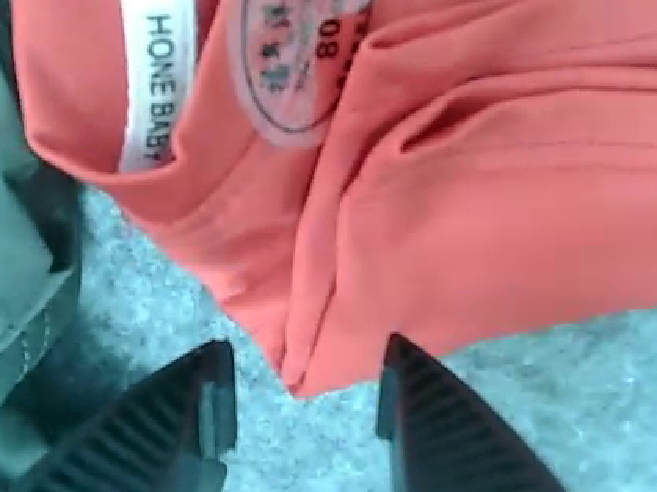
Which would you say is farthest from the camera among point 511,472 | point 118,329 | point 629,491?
point 629,491

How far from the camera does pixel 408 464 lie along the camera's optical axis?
0.319 ft

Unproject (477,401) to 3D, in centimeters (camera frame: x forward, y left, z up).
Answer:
(11.1, -2.3, -2.4)

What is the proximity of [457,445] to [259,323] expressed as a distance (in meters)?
0.061

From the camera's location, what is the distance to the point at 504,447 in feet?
0.329

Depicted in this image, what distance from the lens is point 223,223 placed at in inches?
4.72

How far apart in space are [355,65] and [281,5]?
0.018m

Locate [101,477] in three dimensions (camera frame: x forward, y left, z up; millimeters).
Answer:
(92, 30, -31)

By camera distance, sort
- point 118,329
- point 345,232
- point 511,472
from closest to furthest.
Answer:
point 511,472
point 345,232
point 118,329

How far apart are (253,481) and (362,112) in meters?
0.122

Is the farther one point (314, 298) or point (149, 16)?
point (314, 298)

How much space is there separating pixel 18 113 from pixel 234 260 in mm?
46

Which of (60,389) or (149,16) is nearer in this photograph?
(149,16)

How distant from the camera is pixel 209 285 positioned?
0.454 feet

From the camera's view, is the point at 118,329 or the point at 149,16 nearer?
the point at 149,16

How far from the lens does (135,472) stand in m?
0.093

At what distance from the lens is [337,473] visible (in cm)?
20.0

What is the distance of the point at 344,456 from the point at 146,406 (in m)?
0.101

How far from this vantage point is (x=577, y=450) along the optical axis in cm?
20.5

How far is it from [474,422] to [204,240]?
0.174 feet

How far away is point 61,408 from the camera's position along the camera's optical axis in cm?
17.5

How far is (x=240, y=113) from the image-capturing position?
10.5cm

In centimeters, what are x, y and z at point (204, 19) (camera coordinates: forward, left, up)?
(10.0, 1.8, 3.2)
